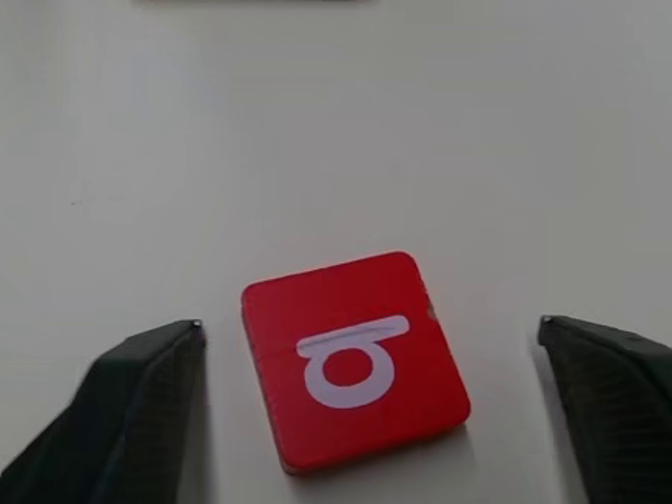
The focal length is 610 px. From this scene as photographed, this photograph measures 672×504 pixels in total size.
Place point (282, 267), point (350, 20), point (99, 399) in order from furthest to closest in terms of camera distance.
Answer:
point (350, 20) → point (282, 267) → point (99, 399)

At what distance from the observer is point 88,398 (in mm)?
69

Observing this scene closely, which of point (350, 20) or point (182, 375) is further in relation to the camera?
point (350, 20)

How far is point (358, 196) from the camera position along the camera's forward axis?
0.125m

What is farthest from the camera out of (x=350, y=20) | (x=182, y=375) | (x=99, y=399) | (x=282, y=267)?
(x=350, y=20)

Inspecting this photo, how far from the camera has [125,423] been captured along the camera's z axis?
0.065 meters

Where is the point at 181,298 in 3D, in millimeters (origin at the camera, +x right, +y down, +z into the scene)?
(-28, 8, 109)

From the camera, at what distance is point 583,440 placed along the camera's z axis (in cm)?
9.0

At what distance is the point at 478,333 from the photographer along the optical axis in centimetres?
11.4

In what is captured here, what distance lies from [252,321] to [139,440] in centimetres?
3.7

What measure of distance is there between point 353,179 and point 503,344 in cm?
4.4

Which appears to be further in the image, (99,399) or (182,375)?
(182,375)

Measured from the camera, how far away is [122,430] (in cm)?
6.4

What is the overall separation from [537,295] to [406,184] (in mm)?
35

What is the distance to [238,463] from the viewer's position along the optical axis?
9.8cm

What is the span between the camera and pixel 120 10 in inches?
5.49

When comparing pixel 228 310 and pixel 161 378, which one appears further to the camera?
pixel 228 310

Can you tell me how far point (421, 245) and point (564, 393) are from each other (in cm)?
3.8

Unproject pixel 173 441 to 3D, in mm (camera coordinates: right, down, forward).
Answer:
(-23, 26, 82)

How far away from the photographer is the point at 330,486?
3.87 inches

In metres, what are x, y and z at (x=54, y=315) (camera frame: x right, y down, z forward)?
(-0.050, 0.011, 0.105)

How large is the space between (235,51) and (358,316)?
7.2 cm
